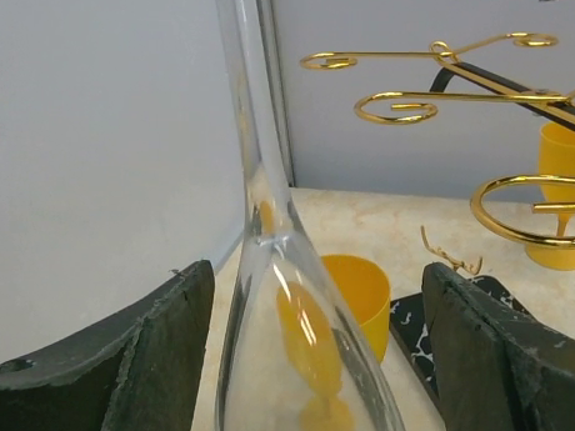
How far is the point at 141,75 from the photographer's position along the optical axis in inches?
20.90

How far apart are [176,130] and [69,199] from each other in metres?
0.18

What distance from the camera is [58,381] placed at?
0.219ft

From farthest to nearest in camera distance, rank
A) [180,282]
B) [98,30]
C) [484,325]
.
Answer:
[98,30] → [180,282] → [484,325]

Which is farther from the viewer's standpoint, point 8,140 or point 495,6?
point 495,6

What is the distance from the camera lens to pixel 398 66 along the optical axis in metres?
0.73

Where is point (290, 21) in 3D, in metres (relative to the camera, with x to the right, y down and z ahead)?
(0.005, -0.298, 0.748)

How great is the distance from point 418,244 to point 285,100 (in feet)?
1.11

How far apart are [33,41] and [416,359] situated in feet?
1.44

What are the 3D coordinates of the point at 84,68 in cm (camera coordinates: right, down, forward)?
(-18.6, -13.5, 45.6)

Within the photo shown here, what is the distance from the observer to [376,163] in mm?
825

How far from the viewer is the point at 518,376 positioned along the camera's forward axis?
76mm

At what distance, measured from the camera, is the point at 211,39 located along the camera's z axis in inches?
25.77

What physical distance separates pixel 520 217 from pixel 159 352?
2.214ft

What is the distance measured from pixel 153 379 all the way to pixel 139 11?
0.50 m

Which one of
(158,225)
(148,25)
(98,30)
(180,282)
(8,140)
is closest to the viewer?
(180,282)

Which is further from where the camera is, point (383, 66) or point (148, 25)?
point (383, 66)

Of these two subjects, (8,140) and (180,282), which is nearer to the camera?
(180,282)

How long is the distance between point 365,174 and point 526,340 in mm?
771

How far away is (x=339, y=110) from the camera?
0.80m

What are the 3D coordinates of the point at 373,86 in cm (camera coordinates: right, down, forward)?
(13.5, -20.2, 75.8)

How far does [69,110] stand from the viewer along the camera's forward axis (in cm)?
44.5

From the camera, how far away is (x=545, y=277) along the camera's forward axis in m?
0.56
